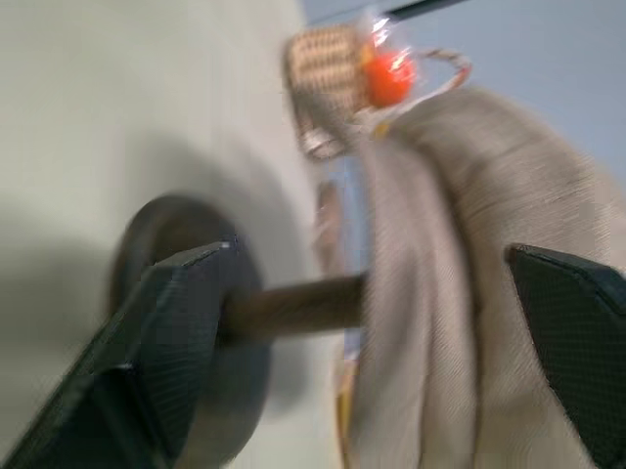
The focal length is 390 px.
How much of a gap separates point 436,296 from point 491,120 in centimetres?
9.3

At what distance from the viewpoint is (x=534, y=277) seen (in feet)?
0.294

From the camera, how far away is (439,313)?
0.134 m

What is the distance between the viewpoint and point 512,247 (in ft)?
0.335

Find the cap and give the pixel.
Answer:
(469, 245)

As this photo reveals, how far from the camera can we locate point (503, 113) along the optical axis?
177 mm

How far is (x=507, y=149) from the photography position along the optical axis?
157 mm

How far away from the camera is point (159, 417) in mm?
65

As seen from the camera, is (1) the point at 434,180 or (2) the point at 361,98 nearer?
(1) the point at 434,180

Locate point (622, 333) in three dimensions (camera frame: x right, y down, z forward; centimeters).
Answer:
(5.3, 1.7, 6.4)

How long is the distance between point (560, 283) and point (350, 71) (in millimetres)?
519

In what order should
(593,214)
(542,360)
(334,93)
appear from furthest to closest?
(334,93) > (593,214) > (542,360)

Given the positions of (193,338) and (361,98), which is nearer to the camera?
(193,338)

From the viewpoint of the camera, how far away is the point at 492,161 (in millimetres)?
153

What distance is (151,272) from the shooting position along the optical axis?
7.3 cm

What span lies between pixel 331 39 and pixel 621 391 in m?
0.570

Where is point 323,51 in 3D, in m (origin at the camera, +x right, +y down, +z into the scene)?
(0.021, -0.262, 0.550)

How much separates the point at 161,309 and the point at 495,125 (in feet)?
0.538
